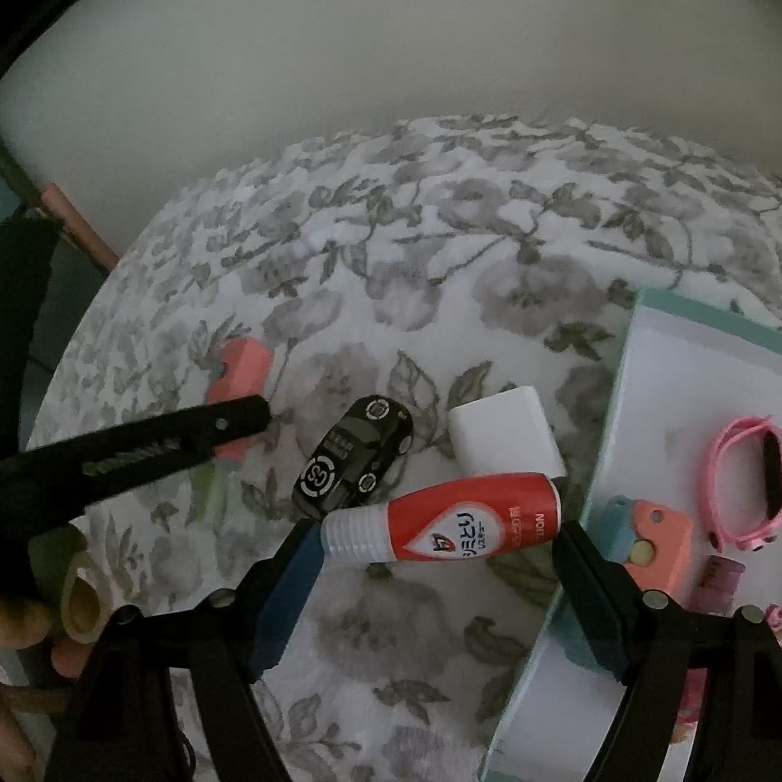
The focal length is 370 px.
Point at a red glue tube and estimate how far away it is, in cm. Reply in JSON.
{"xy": [486, 514], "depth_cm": 10.3}
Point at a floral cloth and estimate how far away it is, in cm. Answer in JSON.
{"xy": [439, 264], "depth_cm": 22.0}
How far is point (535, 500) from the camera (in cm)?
10.5
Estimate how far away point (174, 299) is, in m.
0.319
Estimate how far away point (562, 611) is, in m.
0.123
